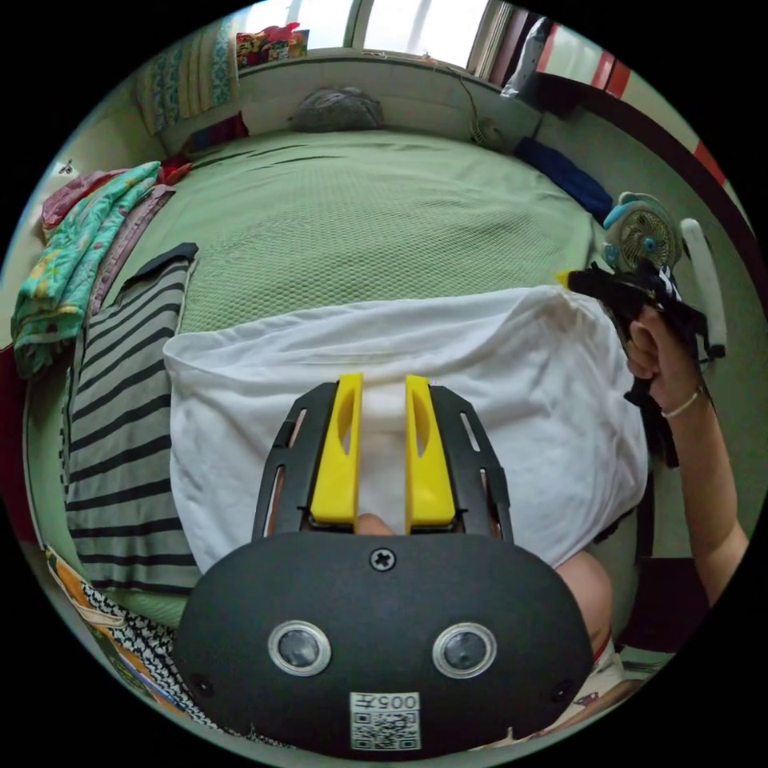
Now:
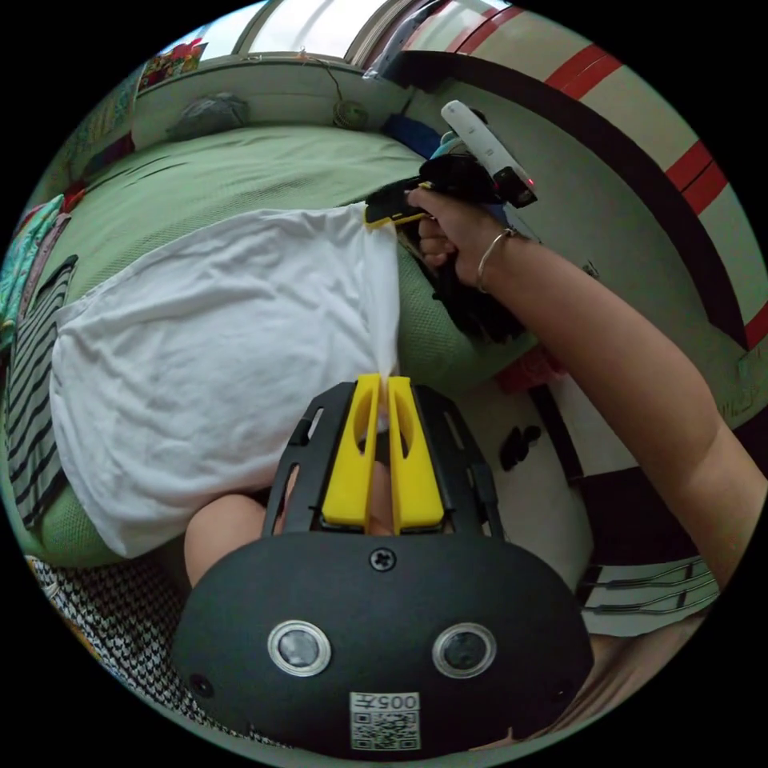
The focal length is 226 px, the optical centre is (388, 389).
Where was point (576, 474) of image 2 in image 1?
[645, 554]
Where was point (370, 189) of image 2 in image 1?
[580, 257]
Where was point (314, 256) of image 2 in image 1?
[573, 361]
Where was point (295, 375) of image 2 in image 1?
[565, 518]
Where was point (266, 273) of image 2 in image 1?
[540, 380]
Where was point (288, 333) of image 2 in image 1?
[564, 469]
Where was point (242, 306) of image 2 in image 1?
[524, 427]
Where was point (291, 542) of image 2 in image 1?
on the gripper
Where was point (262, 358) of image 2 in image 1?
[545, 500]
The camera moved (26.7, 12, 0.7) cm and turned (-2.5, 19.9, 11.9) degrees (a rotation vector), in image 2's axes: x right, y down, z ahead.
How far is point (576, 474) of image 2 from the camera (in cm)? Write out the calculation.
Same point in image 1: (645, 554)
Lens distortion: too large to triangulate
Depth ≈ 116.4 cm
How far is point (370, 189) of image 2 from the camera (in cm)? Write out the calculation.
Same point in image 1: (580, 257)
Lens distortion: too large to triangulate
Depth ≈ 43.1 cm
